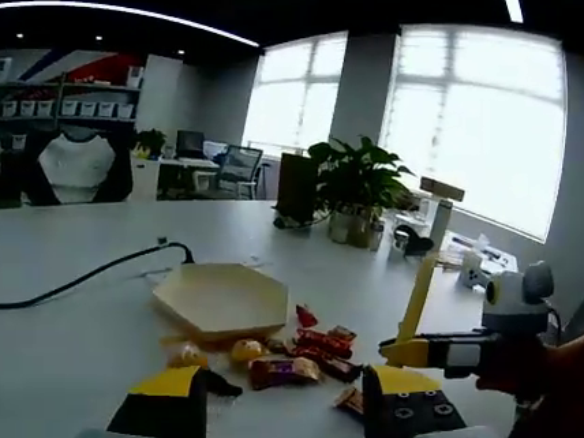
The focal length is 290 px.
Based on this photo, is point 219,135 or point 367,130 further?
point 219,135

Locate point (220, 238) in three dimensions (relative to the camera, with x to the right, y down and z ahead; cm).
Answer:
(-19.2, 5.0, 75.2)

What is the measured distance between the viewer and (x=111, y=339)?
28.4 centimetres

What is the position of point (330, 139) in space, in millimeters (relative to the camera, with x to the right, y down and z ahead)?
(421, -862, 3021)

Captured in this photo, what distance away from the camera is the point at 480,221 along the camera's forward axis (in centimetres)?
199.3

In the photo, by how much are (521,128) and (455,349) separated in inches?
95.76

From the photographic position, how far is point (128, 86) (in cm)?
380.7

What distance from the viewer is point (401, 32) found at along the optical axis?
236.5 cm

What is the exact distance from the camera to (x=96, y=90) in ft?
11.415

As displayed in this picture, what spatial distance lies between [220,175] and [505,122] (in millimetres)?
2756

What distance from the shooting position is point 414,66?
2.337 meters

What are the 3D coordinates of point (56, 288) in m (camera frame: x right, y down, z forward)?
(-0.381, 0.103, 0.338)

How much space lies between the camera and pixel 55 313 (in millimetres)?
284

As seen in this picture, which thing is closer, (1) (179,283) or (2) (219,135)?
(1) (179,283)

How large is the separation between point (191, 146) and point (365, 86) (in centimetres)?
202.7

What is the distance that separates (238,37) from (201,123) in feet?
6.839

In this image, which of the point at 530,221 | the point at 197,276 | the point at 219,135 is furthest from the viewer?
the point at 219,135

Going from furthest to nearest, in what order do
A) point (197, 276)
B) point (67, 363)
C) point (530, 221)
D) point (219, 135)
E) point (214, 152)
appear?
1. point (219, 135)
2. point (214, 152)
3. point (530, 221)
4. point (197, 276)
5. point (67, 363)

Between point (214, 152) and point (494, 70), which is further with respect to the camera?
point (214, 152)

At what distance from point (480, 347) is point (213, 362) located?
0.953 ft

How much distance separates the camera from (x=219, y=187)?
2887 millimetres

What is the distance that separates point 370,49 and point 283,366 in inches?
124.33

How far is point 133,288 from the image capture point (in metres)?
0.412
